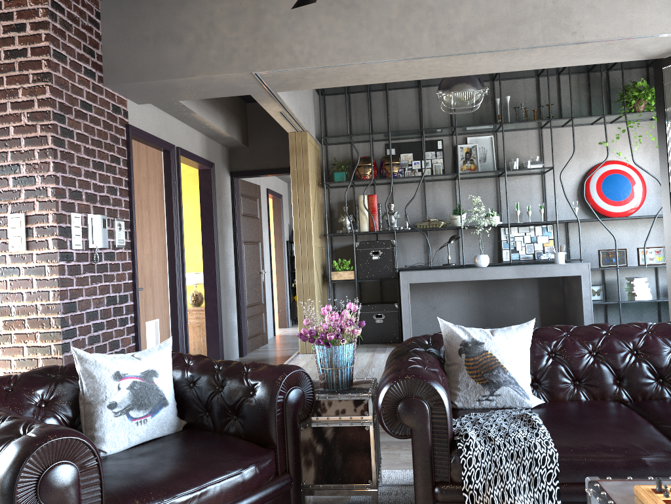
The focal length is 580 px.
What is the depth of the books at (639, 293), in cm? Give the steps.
Endpoints: (627, 293), (650, 292)
Actual size ≈ 27.6 cm
Size in the image = √((650 - 627)² + (293 - 292)²) = 23 px
Distance from the camera = focal length × actual size / size in the image = 580 × 27.6 / 23 = 696.0 cm
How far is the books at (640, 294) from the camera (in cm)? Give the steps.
Endpoints: (627, 294), (651, 295)
Actual size ≈ 28.7 cm
Size in the image = √((651 - 627)² + (295 - 294)²) = 24 px
Distance from the camera = focal length × actual size / size in the image = 580 × 28.7 / 24 = 693.6 cm
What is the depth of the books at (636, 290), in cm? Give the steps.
Endpoints: (625, 290), (651, 290)
Actual size ≈ 30.8 cm
Size in the image = 651 - 625 = 26 px
Distance from the camera = focal length × actual size / size in the image = 580 × 30.8 / 26 = 687.1 cm
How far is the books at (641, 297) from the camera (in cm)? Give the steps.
Endpoints: (627, 297), (652, 297)
Actual size ≈ 29.2 cm
Size in the image = 652 - 627 = 25 px
Distance from the camera = focal length × actual size / size in the image = 580 × 29.2 / 25 = 677.4 cm
